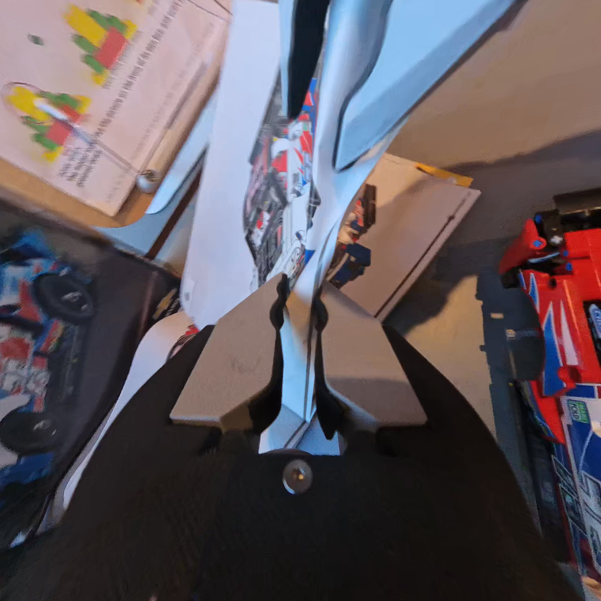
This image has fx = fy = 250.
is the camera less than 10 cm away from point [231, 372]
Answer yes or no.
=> yes
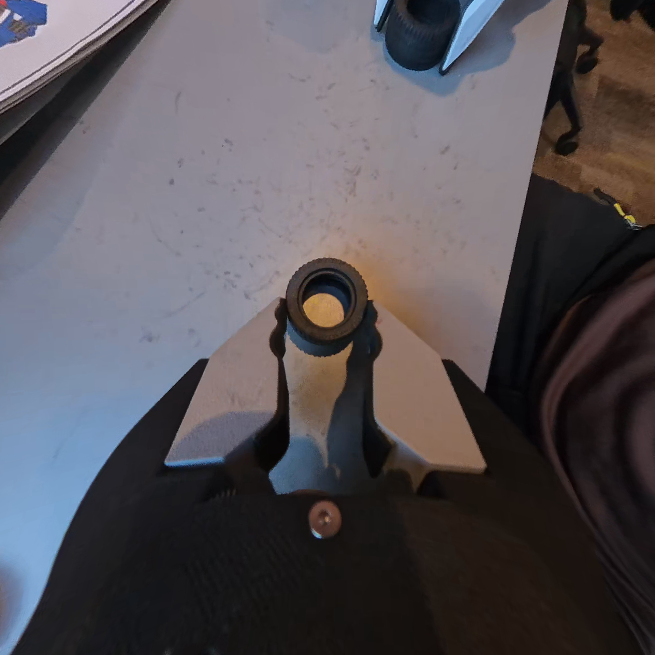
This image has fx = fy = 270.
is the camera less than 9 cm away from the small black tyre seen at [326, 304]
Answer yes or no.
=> no
